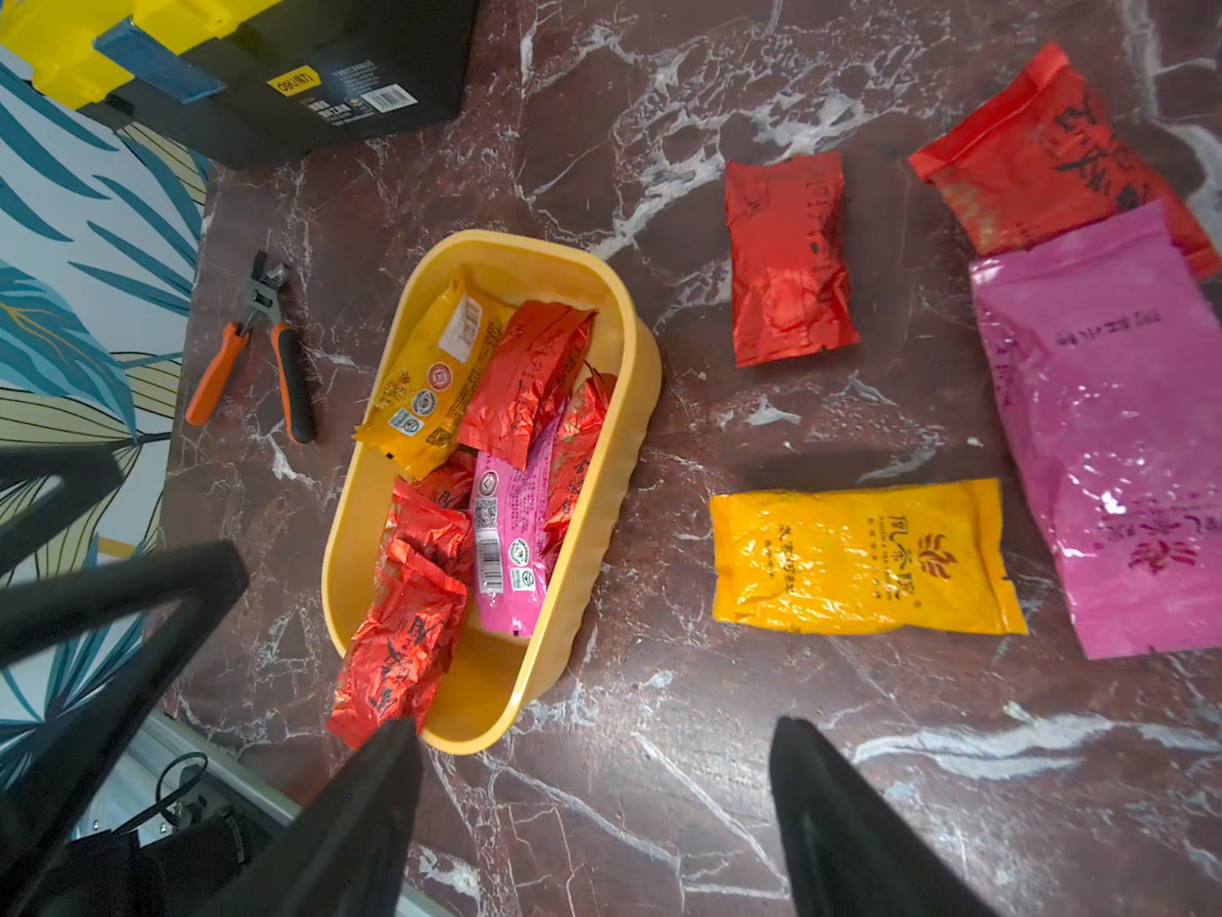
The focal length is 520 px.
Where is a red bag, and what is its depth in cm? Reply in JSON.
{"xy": [790, 275], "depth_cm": 23.4}
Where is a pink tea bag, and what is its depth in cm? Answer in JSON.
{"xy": [510, 494], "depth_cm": 28.8}
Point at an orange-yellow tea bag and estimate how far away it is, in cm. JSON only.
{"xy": [851, 562], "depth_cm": 20.7}
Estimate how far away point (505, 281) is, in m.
0.326
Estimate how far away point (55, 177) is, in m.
0.541
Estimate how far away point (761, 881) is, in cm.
24.3
